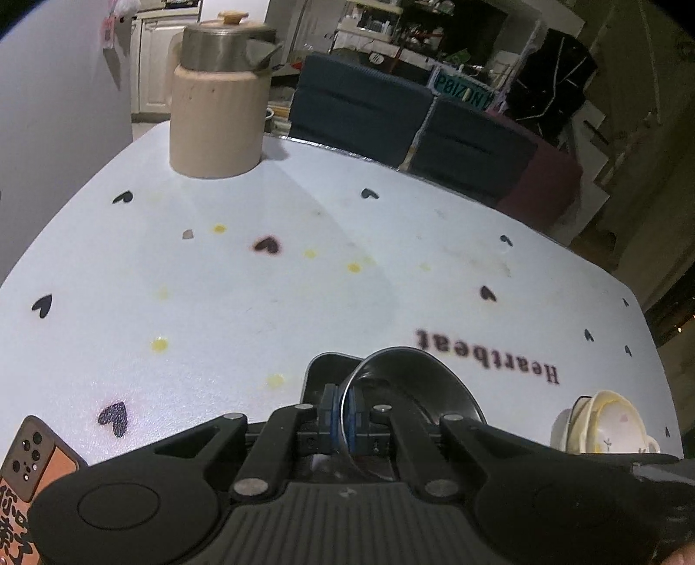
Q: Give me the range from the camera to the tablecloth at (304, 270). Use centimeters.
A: 34.3 cm
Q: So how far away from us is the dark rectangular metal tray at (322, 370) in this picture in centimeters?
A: 22.7 cm
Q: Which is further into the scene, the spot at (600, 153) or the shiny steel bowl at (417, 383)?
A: The spot at (600, 153)
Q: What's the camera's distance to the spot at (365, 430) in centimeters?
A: 10.3 cm
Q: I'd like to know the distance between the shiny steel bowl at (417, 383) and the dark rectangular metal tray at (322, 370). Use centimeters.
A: 6.8 cm
